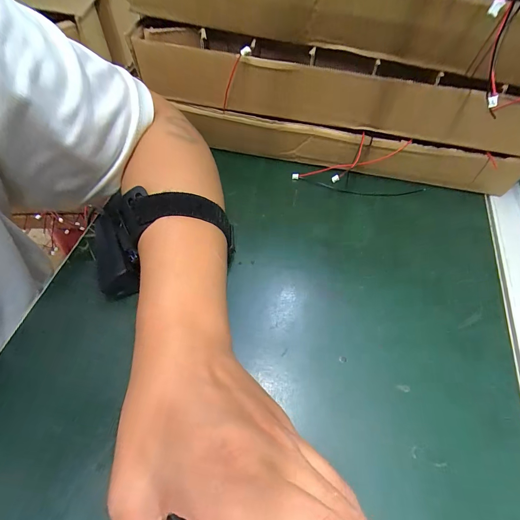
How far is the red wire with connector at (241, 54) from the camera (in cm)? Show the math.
Edge pixels: (254, 39), (222, 109)
True size ≈ 6.9 cm
Size in the image = √((254 - 222)² + (109 - 39)²) = 77 px
Focal length ≈ 300 px
Depth = focal length · true size / size in the image = 300 · 6.9 / 77 = 26.9 cm
